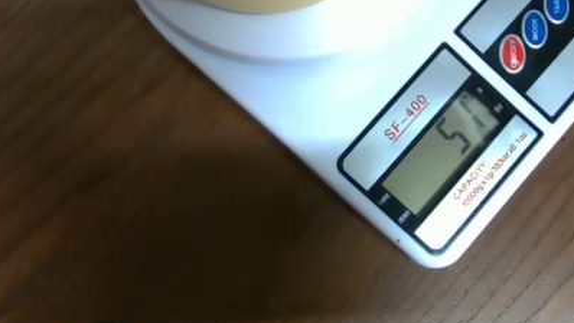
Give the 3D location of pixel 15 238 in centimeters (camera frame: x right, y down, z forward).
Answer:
(-10.9, 3.2, 20.5)

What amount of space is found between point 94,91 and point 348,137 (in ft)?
0.365

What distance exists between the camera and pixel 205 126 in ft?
0.663

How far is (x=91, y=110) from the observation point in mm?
211

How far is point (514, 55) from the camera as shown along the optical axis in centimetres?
17.9

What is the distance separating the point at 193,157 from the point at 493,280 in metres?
0.131

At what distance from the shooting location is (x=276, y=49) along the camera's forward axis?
0.594 ft

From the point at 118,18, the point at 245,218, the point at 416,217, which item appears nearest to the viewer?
the point at 416,217

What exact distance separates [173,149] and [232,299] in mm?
66

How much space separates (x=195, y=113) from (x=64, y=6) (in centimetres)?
7.8

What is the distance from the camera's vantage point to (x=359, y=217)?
18.6 cm

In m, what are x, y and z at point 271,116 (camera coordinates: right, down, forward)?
(-0.005, -0.017, 0.185)

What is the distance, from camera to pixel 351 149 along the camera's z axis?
176mm

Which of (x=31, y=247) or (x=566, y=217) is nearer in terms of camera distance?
(x=566, y=217)

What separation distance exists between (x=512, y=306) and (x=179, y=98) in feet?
0.526

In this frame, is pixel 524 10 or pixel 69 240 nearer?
pixel 524 10

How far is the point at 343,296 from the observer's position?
0.181m

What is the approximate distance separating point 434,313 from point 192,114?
12.8 cm

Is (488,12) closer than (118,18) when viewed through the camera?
Yes

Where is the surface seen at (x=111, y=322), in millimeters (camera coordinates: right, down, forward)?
(-68, 63, 192)

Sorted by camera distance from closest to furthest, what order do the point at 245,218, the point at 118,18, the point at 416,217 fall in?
1. the point at 416,217
2. the point at 245,218
3. the point at 118,18

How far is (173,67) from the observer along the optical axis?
0.210 m

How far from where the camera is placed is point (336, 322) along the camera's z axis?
17.9 centimetres
